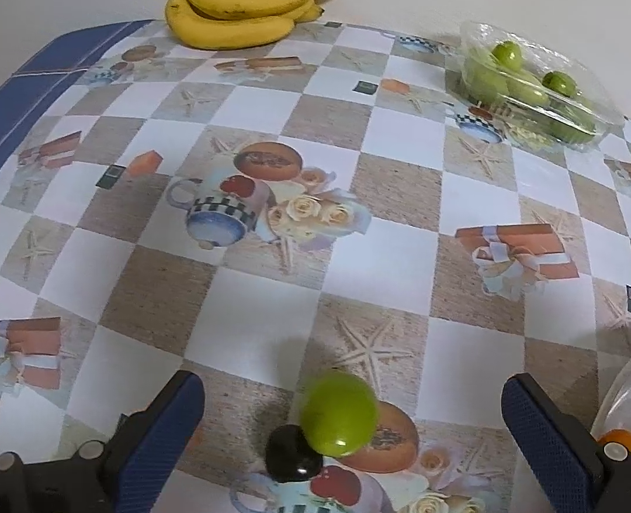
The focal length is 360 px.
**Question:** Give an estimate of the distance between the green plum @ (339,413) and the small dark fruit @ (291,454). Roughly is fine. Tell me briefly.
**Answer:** Estimated: 36 mm.

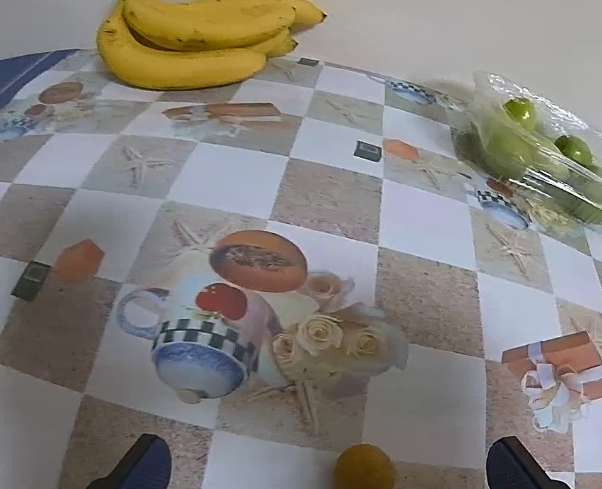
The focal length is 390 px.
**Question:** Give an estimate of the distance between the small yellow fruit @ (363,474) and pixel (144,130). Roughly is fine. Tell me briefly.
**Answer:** Estimated: 278 mm.

